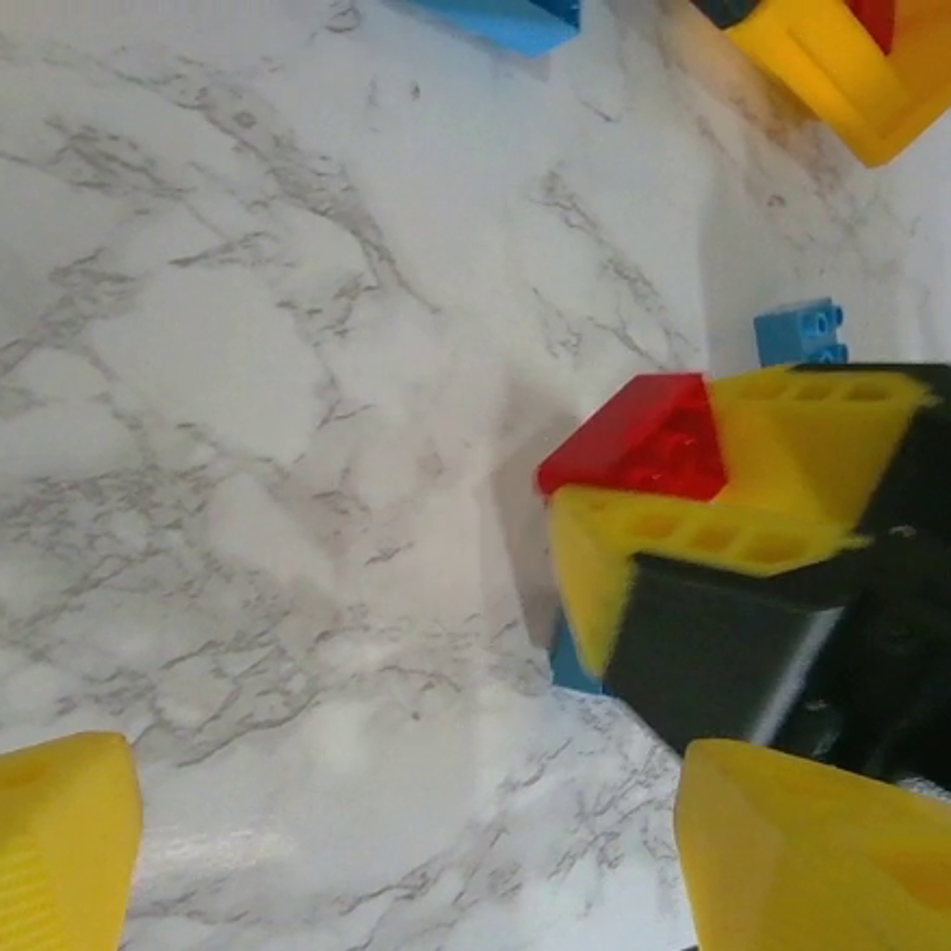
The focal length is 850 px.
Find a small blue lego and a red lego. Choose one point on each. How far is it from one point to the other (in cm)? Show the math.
Small blue lego: pixel (796, 334), depth ≈ 33.9 cm
Red lego: pixel (650, 438), depth ≈ 19.7 cm
Gap in the image plane ≈ 11.5 cm
Depth gap = 33.9 − 19.7 = 14.2 cm
Straight-line distance = √(gap in the image plane² + depth gap²) = √(11.5² + 14.2²) = 18.3 cm
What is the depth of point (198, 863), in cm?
19.9
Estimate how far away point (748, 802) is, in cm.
7.6
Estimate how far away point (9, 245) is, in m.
0.169
